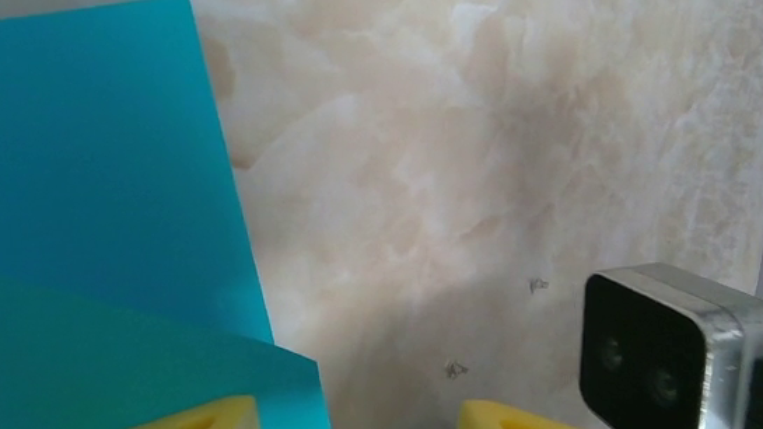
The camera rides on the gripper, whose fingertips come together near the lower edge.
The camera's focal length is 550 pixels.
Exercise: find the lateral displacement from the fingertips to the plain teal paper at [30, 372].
left: 4.3 cm
